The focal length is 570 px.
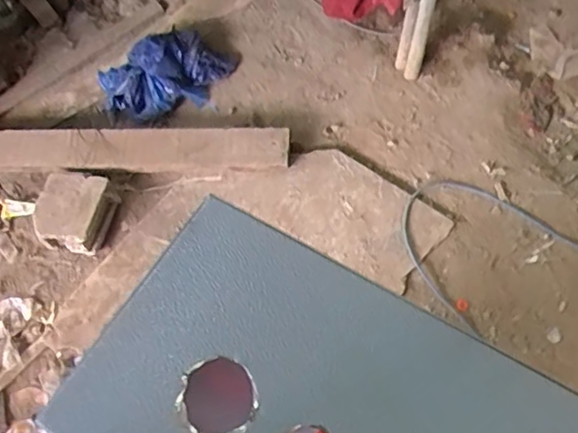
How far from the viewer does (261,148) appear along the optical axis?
155.1cm

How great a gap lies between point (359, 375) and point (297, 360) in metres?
0.04

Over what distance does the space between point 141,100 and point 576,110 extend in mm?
1287

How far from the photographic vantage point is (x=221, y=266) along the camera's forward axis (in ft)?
1.34

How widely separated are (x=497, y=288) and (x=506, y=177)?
323mm

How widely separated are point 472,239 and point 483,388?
3.866 feet

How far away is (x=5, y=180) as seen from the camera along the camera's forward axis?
5.384ft

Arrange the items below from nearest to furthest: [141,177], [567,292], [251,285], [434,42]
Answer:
[251,285] < [567,292] < [141,177] < [434,42]

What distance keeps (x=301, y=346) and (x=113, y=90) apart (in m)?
1.39

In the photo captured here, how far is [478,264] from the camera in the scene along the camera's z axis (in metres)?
1.45

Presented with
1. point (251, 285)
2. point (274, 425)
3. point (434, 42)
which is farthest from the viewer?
point (434, 42)

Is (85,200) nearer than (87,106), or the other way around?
(85,200)

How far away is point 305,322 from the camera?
1.275ft

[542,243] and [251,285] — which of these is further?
[542,243]

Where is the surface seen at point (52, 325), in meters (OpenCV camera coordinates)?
(-0.592, 0.272, 1.434)

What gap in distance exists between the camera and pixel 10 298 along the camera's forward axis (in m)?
1.48

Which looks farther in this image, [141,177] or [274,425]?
[141,177]

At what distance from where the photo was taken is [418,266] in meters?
1.45

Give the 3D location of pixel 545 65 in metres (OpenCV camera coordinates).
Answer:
(0.810, -0.479, 1.807)

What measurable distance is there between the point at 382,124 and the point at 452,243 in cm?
41.0

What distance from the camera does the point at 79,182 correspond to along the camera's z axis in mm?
1506

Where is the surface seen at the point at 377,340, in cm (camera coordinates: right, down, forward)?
(5.9, 8.3, 38.0)

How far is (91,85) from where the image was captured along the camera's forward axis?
1616 millimetres
